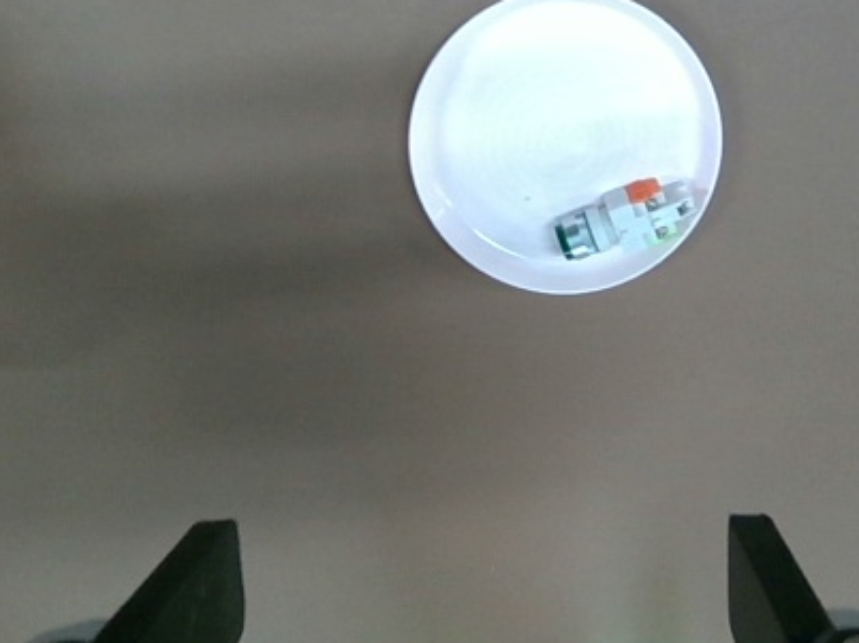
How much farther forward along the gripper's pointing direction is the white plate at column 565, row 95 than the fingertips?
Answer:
~0.34 m
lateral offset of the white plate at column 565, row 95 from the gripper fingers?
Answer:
0.03 m to the right
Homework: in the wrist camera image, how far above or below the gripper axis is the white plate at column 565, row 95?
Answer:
0.10 m up
